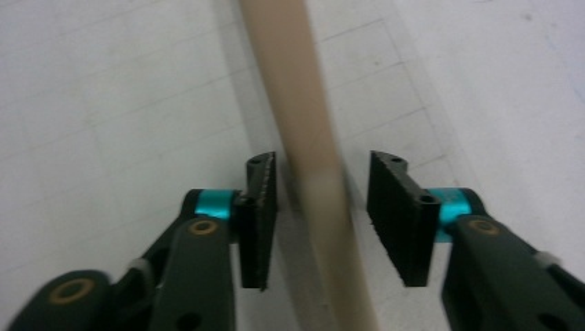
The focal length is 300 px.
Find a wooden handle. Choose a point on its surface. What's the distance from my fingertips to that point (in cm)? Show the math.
Where the fingertips would meet: at (316, 182), depth: about 11.2 cm
Wooden handle: at (304, 138), depth: about 9.1 cm
Forward = object depth - fingertip depth = 9.1 - 11.2 = -2.1 cm
Right of the fingertips: about -0.5 cm
Down from the fingertips: about -1.4 cm
Total distance = sqrt(forward^2 + right^2 + down^2) = sqrt((-2.1)^2 + (-0.5)^2 + (-1.4)^2) = 2.6 cm
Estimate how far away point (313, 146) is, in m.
0.09
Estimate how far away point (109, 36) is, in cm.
11.6
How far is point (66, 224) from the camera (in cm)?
10.8
